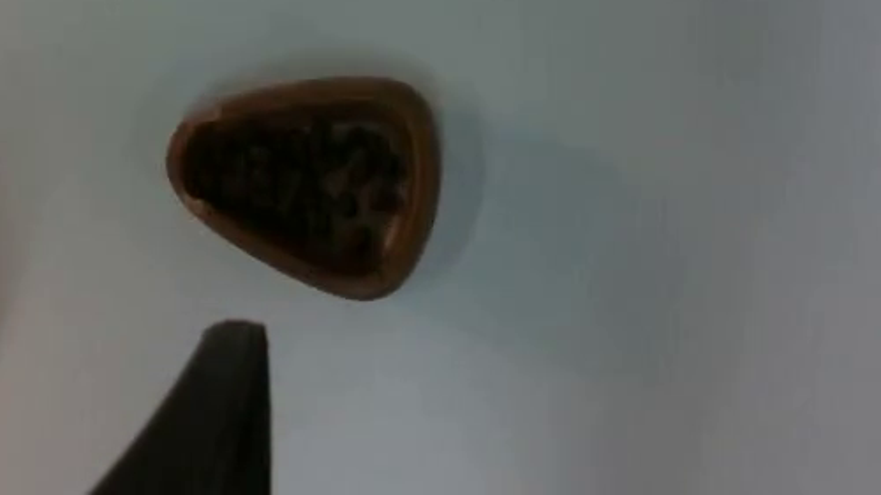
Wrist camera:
1. Please work out how wide the cup is. (Unit: millimeters) Number only.
92
2. Depth of the cup from the viewer (millimeters)? Number only.
376
